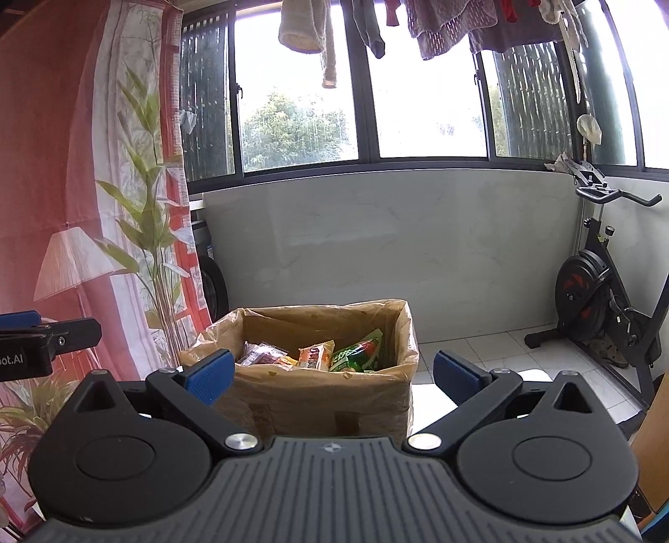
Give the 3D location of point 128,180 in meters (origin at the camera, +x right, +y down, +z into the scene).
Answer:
(-0.518, -0.242, 0.645)

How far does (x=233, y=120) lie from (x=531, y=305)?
211.9cm

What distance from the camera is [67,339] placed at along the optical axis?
0.445 ft

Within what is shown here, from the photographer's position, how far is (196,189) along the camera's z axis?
65.29 inches

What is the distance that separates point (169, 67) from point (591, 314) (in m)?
2.088

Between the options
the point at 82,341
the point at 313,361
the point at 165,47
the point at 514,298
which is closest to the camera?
the point at 82,341

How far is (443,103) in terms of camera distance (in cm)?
152.5

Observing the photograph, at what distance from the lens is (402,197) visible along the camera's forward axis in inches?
61.17

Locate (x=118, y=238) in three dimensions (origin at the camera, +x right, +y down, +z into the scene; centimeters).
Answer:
(-51.4, -9.0, 62.2)

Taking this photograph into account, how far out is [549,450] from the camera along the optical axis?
4.5cm

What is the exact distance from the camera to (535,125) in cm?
155.9

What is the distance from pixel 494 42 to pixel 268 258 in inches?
63.98

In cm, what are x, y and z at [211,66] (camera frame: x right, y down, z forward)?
(-75.8, -132.3, 153.7)

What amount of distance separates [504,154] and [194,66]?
6.694 feet

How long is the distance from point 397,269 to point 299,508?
1658mm

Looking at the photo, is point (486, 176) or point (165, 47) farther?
point (486, 176)

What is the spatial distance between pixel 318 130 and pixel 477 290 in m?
1.276

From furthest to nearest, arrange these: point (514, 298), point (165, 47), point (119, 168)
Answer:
point (514, 298), point (165, 47), point (119, 168)

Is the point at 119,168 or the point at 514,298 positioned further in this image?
the point at 514,298

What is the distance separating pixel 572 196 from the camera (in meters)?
1.449

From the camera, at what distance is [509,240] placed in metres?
1.581

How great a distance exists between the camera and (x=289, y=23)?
0.747 meters
